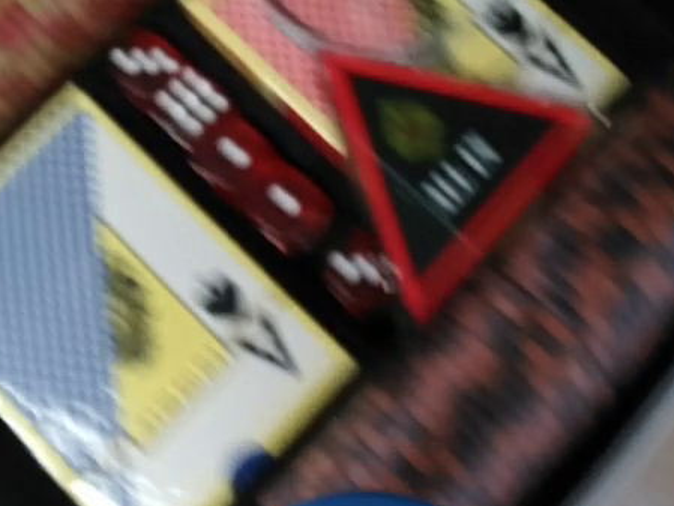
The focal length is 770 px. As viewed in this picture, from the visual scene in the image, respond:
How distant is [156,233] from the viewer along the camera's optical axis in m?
0.169

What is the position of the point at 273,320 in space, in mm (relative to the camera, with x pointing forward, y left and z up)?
(166, 14, -15)

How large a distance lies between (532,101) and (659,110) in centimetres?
3.1

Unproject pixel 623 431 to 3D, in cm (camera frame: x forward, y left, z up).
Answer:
(15.6, -6.1, -3.8)

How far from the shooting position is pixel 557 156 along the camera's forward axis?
164 millimetres

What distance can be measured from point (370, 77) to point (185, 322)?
0.220ft

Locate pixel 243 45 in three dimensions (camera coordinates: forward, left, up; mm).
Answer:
(179, 22, 49)

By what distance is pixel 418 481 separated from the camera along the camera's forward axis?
0.144m

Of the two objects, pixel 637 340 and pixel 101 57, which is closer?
pixel 637 340

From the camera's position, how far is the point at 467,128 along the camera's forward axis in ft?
0.543

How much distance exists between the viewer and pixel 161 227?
169 mm

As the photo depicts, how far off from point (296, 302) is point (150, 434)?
0.043 m

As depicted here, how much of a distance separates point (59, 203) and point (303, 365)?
0.219 feet

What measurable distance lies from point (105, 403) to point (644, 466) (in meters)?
0.135

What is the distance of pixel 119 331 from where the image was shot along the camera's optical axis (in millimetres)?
164

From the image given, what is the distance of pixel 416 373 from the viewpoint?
0.156 m

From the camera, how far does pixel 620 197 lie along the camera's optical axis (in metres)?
0.159

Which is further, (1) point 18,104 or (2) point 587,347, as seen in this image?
(1) point 18,104

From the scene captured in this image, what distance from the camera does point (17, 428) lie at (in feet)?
0.520

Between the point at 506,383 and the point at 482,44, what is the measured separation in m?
0.081

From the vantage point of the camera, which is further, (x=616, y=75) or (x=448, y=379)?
(x=616, y=75)
